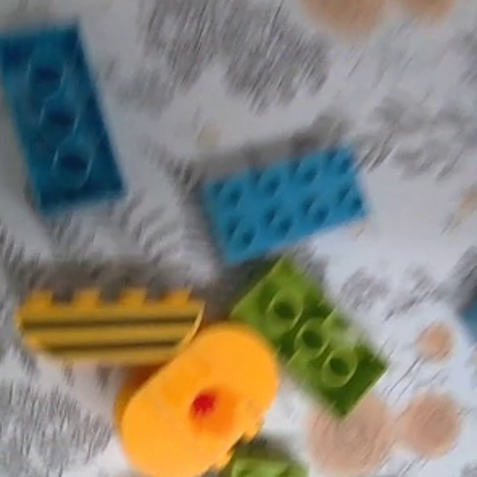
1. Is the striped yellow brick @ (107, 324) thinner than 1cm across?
nope
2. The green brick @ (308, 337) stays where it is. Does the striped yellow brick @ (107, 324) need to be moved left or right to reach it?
right
